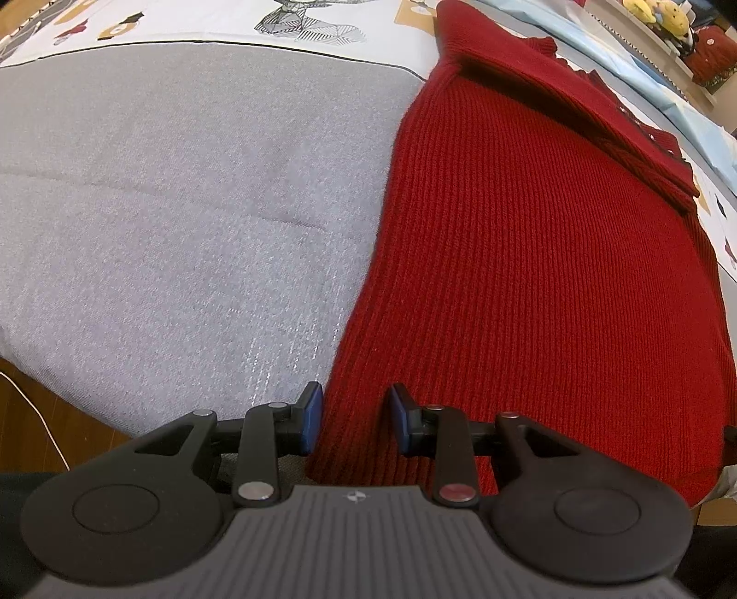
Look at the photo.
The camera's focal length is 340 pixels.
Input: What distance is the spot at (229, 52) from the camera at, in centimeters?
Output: I'd say 24.9cm.
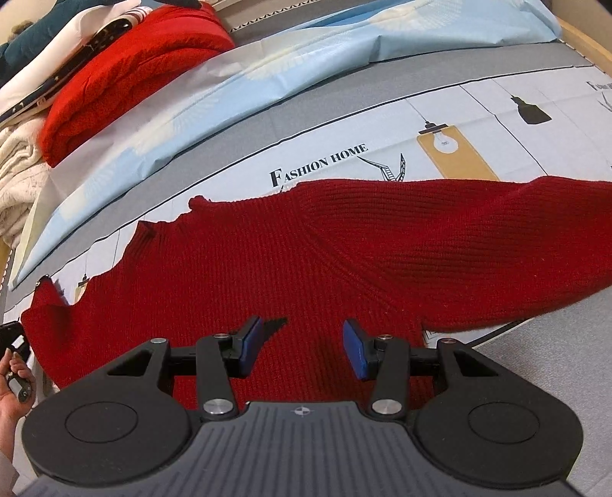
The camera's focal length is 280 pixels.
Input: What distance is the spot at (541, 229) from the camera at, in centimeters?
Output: I'd say 20.0cm.
